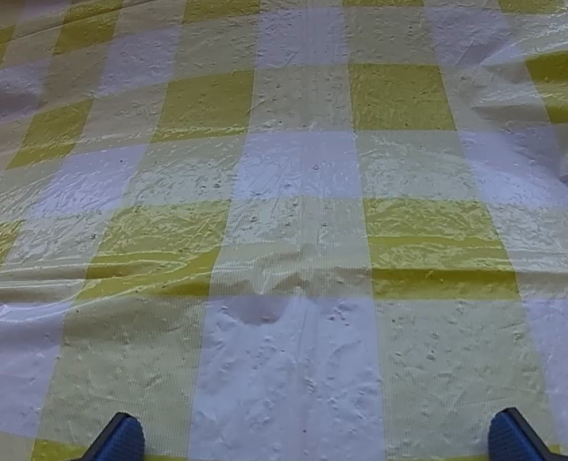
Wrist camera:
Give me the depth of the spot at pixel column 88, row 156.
roughly 22.9 cm
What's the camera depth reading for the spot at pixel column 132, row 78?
roughly 26.4 cm
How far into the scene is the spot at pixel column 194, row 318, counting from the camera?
roughly 13.8 cm
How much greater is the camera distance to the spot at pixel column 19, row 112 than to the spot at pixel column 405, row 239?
roughly 11.4 cm
